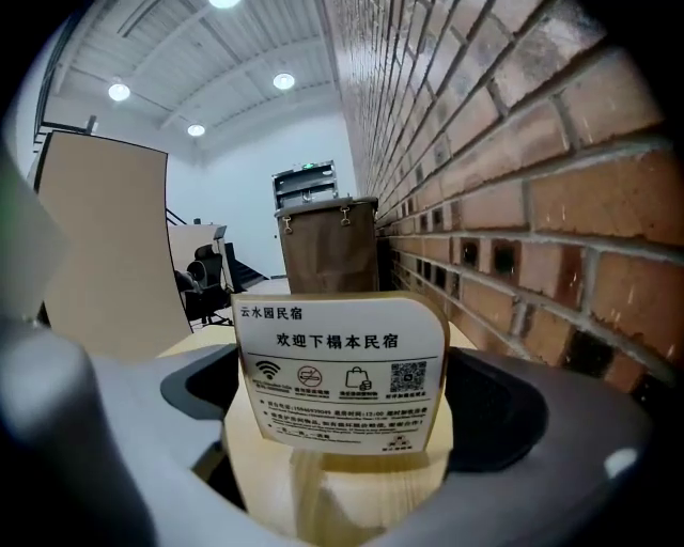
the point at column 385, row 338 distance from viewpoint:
69 millimeters
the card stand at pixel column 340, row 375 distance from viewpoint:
72 millimeters
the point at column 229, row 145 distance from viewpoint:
4087 millimeters
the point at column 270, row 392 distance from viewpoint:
79 millimeters
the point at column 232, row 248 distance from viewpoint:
3709 millimeters
